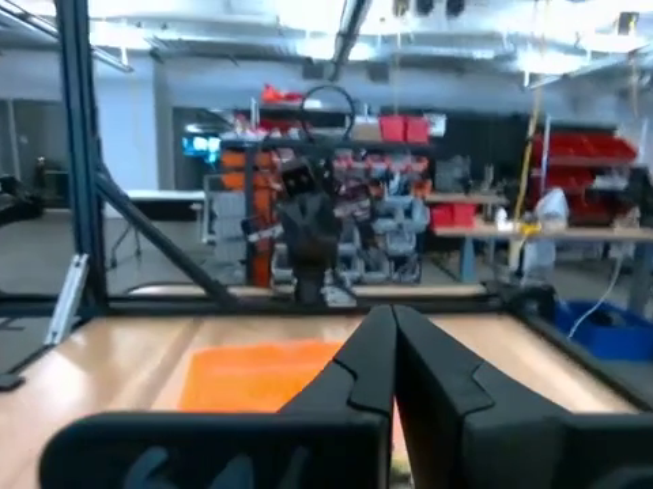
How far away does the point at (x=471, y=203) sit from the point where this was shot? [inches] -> 100.5
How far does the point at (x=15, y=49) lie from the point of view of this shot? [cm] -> 461.4
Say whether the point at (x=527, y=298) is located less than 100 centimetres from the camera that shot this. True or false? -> true
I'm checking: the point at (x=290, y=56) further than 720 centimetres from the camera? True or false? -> false
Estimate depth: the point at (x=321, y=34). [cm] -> 456.3
